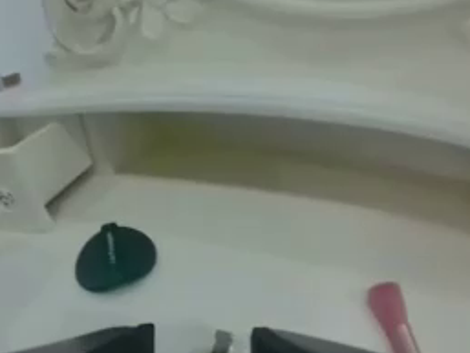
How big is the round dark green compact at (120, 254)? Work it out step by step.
Actual span ≈ 5.2 cm
Edges: (88, 290), (141, 232)
Apparent span = √((141 − 88)² + (290 − 232)²) = 79 px
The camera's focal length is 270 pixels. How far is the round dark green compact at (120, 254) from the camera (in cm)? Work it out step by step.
Depth = focal length × actual span ÷ apparent span = 270 × 5.2 ÷ 79 = 17.8 cm
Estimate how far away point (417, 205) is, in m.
0.200
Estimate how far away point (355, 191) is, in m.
0.224
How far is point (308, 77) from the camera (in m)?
0.242
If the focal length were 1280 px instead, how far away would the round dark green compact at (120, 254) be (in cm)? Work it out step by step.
Depth = focal length × actual span ÷ apparent span = 1280 × 5.2 ÷ 79 = 84.3 cm
